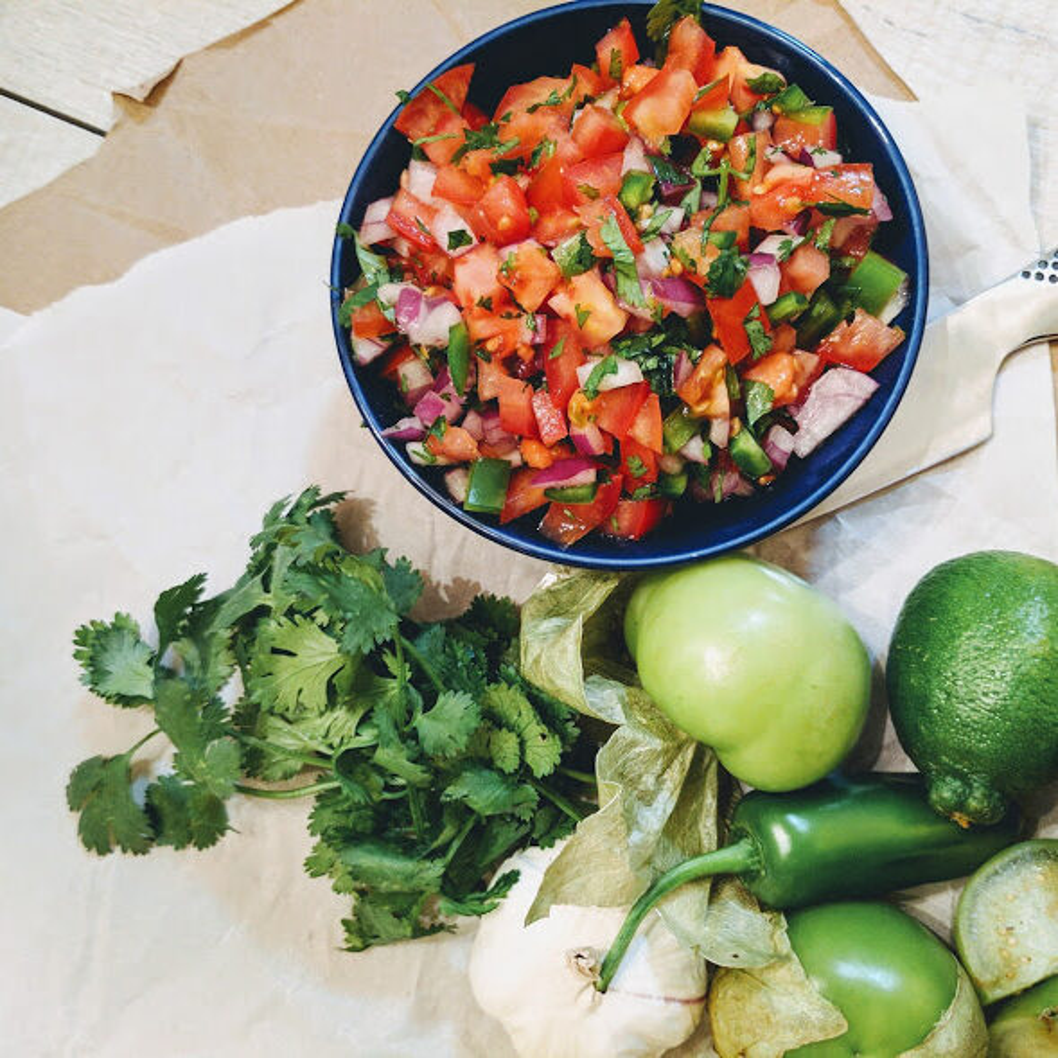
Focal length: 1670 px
The depth of the diced tomato at (861, 342) is 37 cm.
The longest side of the fresh cilantro bunch at (336, 726) is approximately 13 cm.
The estimated distance from the diced green bell pepper at (875, 282) to the fresh cilantro bunch at (336, 726) is 16 cm.
